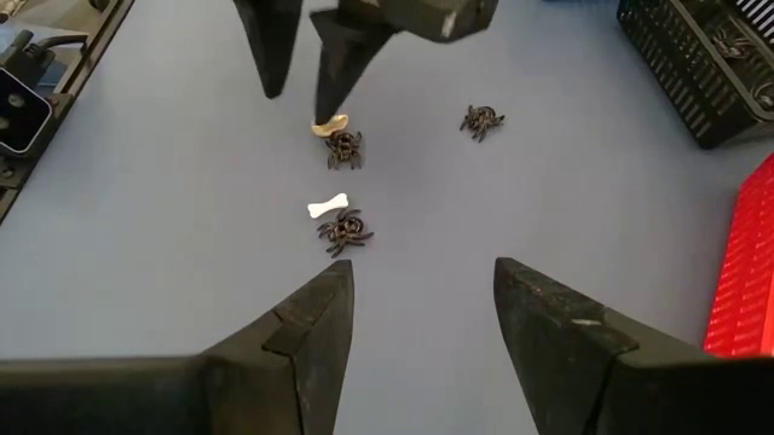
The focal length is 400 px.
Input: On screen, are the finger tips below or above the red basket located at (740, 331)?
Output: Above.
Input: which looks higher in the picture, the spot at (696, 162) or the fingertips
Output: The spot at (696, 162).
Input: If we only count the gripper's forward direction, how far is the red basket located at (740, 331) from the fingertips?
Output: Roughly 5.1 centimetres.
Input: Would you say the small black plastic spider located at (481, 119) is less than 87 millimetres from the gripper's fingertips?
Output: No.
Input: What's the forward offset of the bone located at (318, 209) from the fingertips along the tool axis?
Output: Roughly 13.5 centimetres.
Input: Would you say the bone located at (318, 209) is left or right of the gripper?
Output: Left.
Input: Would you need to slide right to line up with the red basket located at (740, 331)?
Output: Yes.
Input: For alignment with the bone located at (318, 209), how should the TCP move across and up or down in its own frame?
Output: Left by 5.3 centimetres, then down by 2.7 centimetres.
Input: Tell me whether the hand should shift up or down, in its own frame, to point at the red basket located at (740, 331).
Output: Down.
